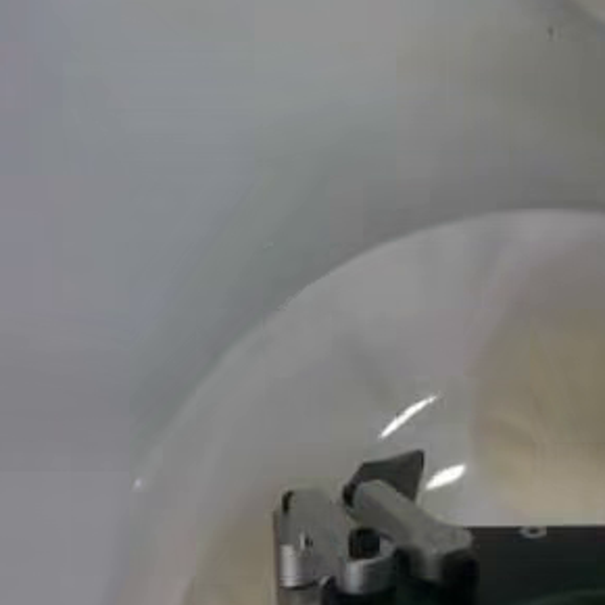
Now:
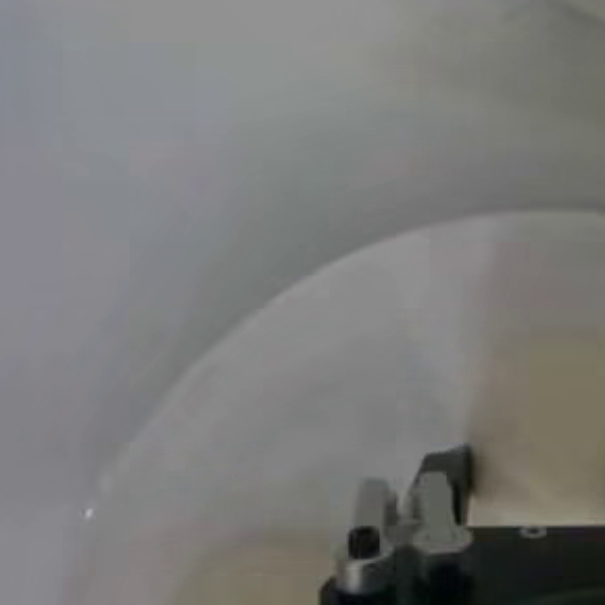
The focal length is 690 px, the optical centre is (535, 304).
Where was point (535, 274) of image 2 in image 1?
[558, 266]
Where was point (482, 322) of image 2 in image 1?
[509, 307]
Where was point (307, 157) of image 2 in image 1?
[357, 150]
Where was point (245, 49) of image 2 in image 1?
[305, 49]
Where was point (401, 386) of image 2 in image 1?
[432, 362]
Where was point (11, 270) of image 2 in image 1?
[88, 239]
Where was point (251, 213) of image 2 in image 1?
[304, 199]
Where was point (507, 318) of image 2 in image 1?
[531, 304]
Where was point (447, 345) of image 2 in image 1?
[476, 326]
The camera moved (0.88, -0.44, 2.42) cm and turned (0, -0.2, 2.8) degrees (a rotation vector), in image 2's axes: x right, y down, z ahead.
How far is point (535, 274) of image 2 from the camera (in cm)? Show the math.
Same point in image 1: (558, 266)
Lens distortion: small
Without the rotation = (558, 266) rotated by (0, 0.2, -2.8) degrees = (559, 265)
Parallax in x = 559 - 535 = 24 px
Pixels from centre = 559 - 535 = 24 px
Depth = (focal length * move right - pixels from centre * move ahead) / parallax = (690 * 0.88 - 24 * 2.42) / 24 = (607.2 - 58.08) / 24 = 549.12 / 24 = 22.9 cm
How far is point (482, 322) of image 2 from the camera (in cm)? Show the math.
Same point in image 1: (509, 307)
Lens distortion: small
Without the rotation = (509, 307) rotated by (0, 0.2, -2.8) degrees = (512, 308)
Parallax in x = 512 - 482 = 30 px
Pixels from centre = 512 - 535 = -23 px
Depth = (focal length * move right - pixels from centre * move ahead) / parallax = (690 * 0.88 - (-23) * 2.42) / 30 = (607.2 - (-55.66)) / 30 = 662.86 / 30 = 22.1 cm
